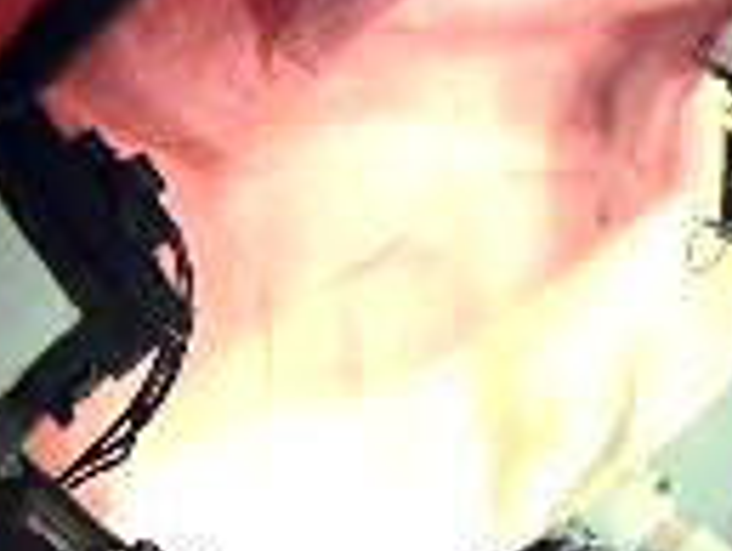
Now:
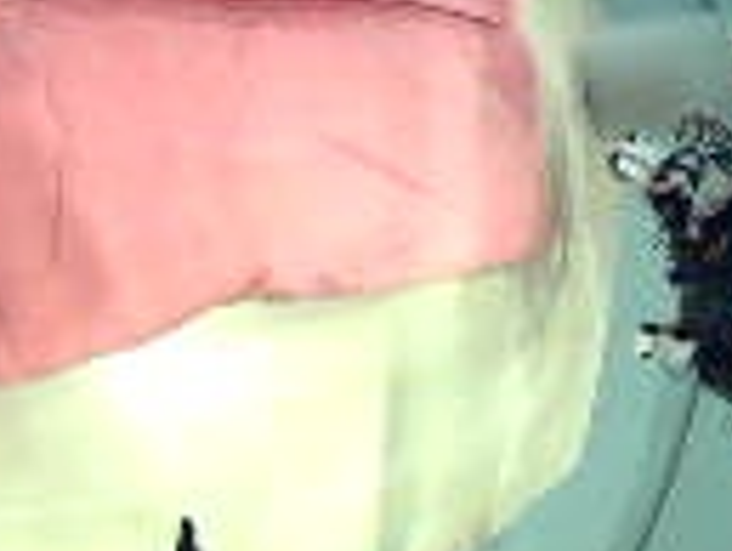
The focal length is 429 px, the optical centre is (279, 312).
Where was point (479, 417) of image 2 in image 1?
[633, 357]
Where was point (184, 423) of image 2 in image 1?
[350, 416]
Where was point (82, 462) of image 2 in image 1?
[266, 461]
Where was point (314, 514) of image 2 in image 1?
[470, 469]
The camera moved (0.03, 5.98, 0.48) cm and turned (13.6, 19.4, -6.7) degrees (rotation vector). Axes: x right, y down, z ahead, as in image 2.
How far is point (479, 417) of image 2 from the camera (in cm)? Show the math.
Same point in image 1: (633, 357)
Lens distortion: too large to triangulate
Estimated depth ≈ 39.4 cm
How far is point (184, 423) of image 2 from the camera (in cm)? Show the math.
Same point in image 1: (350, 416)
Lens distortion: small
With the camera's turn undone = (350, 416) rotated by (-13.6, -19.4, 6.7) degrees = (182, 534)
Shift in y = 534 − 423 = 111 px
Pixels from centre = 534 − 312 = 222 px
Depth = (focal length × move down − pixels from centre × move ahead) / shift = (429 × 5.98 − 222 × 0.48) / 111 = (2565.42 − 106.56) / 111 = 2458.86 / 111 = 22.2 cm
